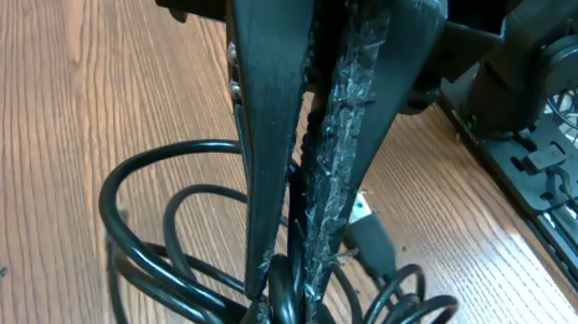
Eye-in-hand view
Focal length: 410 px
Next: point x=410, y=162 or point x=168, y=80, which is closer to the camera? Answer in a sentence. In the depth comparison of point x=410, y=162 and point x=168, y=80, the closer one is point x=410, y=162.
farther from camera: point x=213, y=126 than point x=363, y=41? Yes
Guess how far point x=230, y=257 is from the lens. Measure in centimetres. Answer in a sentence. The camera depth at point x=230, y=257 is 35.5 cm.
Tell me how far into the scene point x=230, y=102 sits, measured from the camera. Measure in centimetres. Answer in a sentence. From where the picture was taken, point x=230, y=102 is about 45.2 cm away.
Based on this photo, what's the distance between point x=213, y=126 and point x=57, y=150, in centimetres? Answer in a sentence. Measured point to point, point x=213, y=126 and point x=57, y=150 are 17.3 cm apart.
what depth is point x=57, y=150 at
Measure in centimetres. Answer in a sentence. Point x=57, y=150 lies at roughly 44.3 cm from the camera.
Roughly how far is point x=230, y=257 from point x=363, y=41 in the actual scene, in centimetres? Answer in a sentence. From point x=230, y=257 to point x=363, y=41 it is 29.8 cm.
